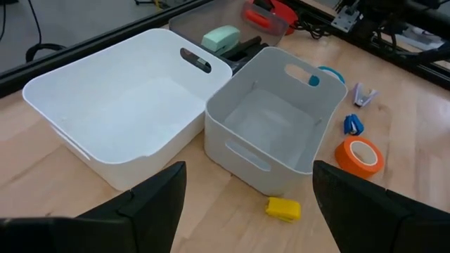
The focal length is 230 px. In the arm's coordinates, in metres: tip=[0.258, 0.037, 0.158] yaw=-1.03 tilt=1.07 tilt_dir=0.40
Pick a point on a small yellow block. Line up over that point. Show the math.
Small yellow block: pixel (283, 208)
Where the gripper would land: (198, 249)
Gap right in the picture: about 0.092 m
Gap up in the picture: about 0.043 m
Picture right, in the arm's axes = (cos(yaw), sin(yaw)) = (cos(-1.03), sin(-1.03)) = (0.515, -0.857)
Picture up, in the arm's axes = (-sin(yaw), cos(yaw)) = (0.857, 0.515)
Move = gap right * picture right + gap up * picture up = 0.092 * (0.515, -0.857) + 0.043 * (0.857, 0.515) = (0.084, -0.057) m
Goal = tip + move = (0.258, 0.037) + (0.084, -0.057) = (0.342, -0.020) m
Distance to move = sqrt(0.084^2 + (-0.057)^2) = 0.102 m
Lined up before the move (within 0.02 m)? 0.102 >= 0.02, so no
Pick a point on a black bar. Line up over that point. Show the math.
Black bar: pixel (15, 78)
Where the gripper would land: (198, 249)
Gap right in the picture: about -0.258 m
Gap up in the picture: about 0.186 m
Picture right, in the arm's axes = (cos(yaw), sin(yaw)) = (cos(-1.03), sin(-1.03)) = (0.515, -0.857)
Picture up, in the arm's axes = (-sin(yaw), cos(yaw)) = (0.857, 0.515)
Move = gap right * picture right + gap up * picture up = -0.258 * (0.515, -0.857) + 0.186 * (0.857, 0.515) = (0.027, 0.317) m
Goal = tip + move = (0.258, 0.037) + (0.027, 0.317) = (0.285, 0.354) m
Distance to move = sqrt(0.027^2 + 0.317^2) = 0.318 m
Lined up before the move (within 0.02 m)? 0.318 >= 0.02, so no
